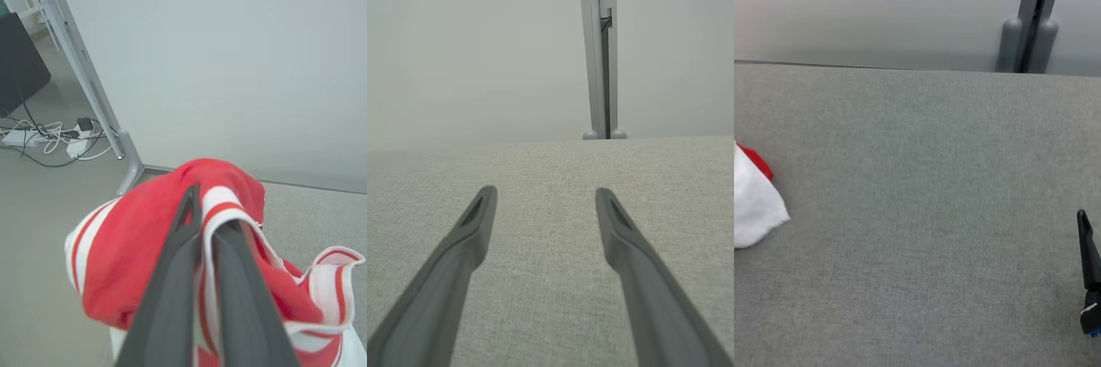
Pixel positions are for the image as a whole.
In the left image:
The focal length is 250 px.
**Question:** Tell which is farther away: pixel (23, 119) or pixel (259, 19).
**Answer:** Pixel (23, 119)

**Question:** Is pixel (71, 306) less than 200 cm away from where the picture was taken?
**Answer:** Yes

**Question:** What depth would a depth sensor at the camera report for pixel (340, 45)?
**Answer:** Roughly 45.2 cm

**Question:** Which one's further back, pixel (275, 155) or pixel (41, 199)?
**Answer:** Pixel (41, 199)

